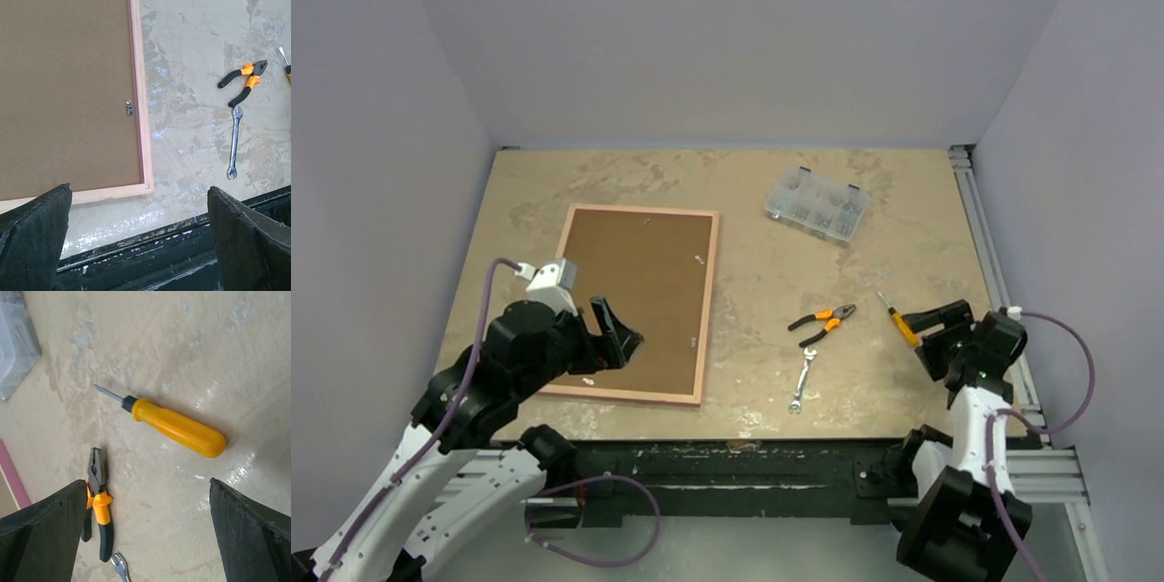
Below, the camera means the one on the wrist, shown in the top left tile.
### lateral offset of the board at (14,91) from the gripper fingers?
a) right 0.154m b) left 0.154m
b

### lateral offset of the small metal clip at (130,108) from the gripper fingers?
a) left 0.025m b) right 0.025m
a

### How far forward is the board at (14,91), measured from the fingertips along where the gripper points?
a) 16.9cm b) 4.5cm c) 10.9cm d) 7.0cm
a

